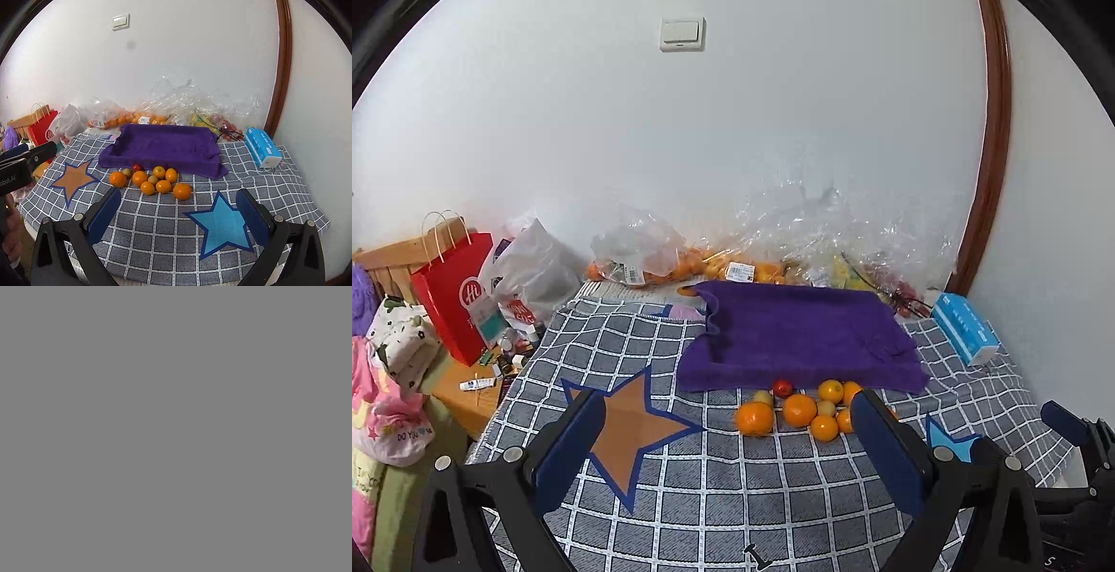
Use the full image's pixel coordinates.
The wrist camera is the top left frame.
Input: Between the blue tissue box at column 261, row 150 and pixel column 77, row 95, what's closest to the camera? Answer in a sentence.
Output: It looks like the blue tissue box at column 261, row 150 is nearer.
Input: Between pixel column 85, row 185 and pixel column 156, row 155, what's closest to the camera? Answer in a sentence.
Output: It looks like pixel column 85, row 185 is nearer.
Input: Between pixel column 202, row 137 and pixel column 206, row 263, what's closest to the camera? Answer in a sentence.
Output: It looks like pixel column 206, row 263 is nearer.
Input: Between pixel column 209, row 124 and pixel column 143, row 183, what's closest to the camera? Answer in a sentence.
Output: It looks like pixel column 143, row 183 is nearer.
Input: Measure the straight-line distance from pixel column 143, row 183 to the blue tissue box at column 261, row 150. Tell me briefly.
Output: Best guess: 36.8 cm.
